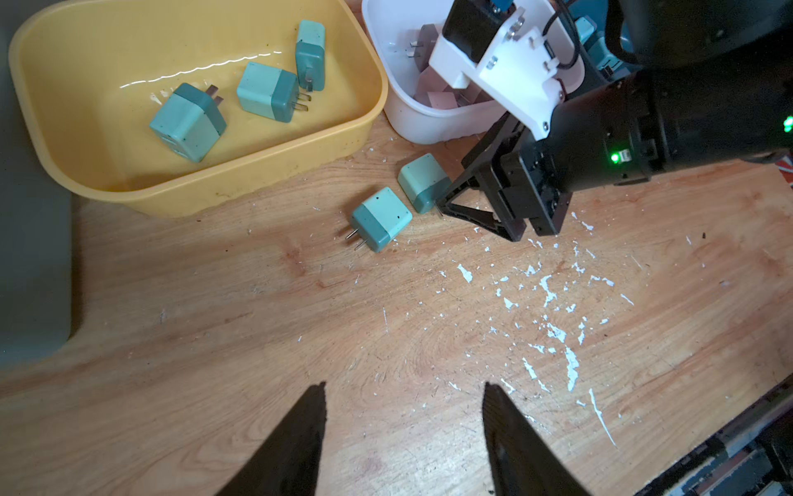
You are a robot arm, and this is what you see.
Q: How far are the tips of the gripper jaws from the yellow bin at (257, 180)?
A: 8.2 inches
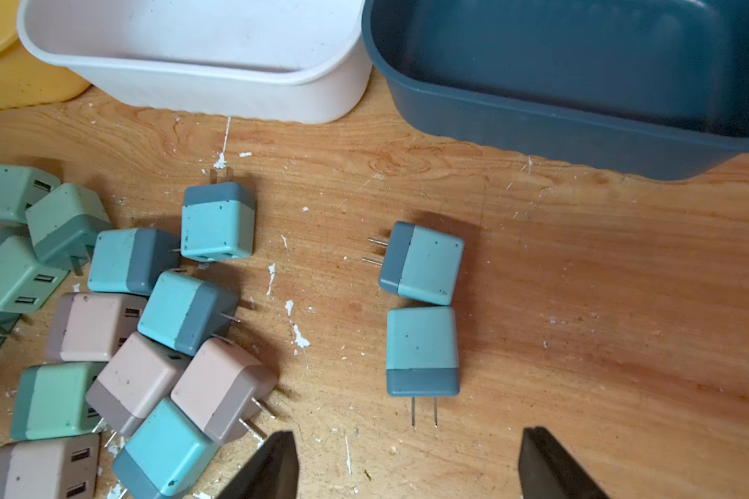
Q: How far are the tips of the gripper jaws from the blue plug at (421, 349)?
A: 4.2 inches
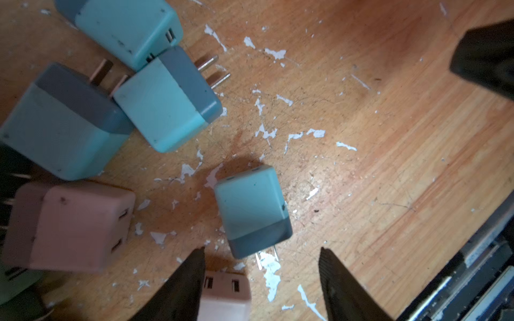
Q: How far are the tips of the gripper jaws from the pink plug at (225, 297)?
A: 1.6 inches
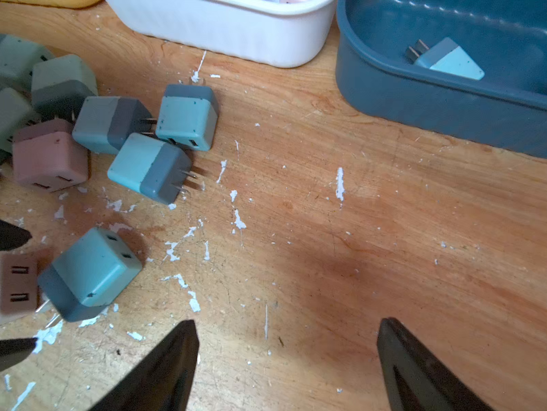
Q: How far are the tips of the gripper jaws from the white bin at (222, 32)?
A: 9.0 inches
